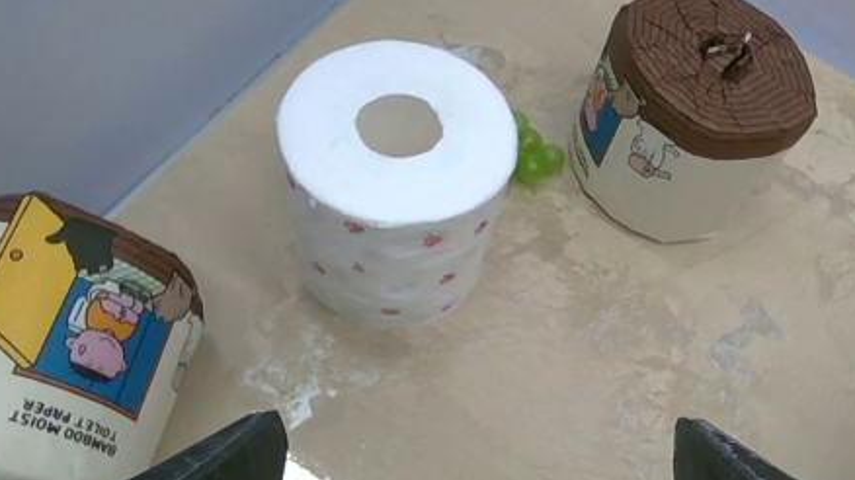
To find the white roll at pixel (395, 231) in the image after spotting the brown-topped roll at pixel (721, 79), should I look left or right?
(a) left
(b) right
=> (a)
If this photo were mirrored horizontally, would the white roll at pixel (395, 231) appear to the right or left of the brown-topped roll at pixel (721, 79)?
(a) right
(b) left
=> (a)
